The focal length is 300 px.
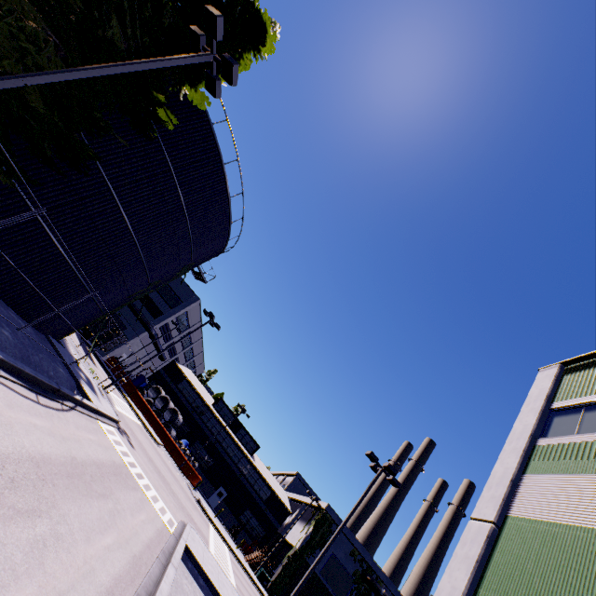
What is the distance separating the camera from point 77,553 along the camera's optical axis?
600 centimetres

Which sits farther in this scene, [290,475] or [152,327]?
[290,475]

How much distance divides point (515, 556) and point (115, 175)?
19732mm

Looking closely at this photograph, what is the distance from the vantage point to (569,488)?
798cm

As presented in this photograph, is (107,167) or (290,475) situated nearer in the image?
(107,167)

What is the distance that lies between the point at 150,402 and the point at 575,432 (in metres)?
46.2

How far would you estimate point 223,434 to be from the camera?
47.1m

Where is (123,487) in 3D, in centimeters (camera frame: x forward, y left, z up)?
(1166, 683, -741)

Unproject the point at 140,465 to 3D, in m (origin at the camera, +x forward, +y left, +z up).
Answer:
(17.42, 9.23, -9.77)

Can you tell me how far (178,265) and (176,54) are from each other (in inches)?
477

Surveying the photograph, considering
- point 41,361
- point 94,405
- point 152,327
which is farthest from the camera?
point 152,327

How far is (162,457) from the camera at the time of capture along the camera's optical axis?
2989 centimetres

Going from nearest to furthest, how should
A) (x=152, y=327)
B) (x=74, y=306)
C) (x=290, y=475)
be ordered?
(x=74, y=306) < (x=152, y=327) < (x=290, y=475)

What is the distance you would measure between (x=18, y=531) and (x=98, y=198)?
42.8 feet

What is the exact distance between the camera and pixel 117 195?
14242 mm

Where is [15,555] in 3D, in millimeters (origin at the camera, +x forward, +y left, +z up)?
(4516, 4283, -3902)

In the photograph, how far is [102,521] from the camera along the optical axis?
8000 millimetres

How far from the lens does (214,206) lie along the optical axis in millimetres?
18391

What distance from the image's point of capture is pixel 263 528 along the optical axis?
42.4 meters

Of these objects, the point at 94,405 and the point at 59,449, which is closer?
the point at 59,449

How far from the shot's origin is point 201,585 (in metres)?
13.5

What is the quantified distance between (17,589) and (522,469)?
41.2ft

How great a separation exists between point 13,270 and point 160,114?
9.17m
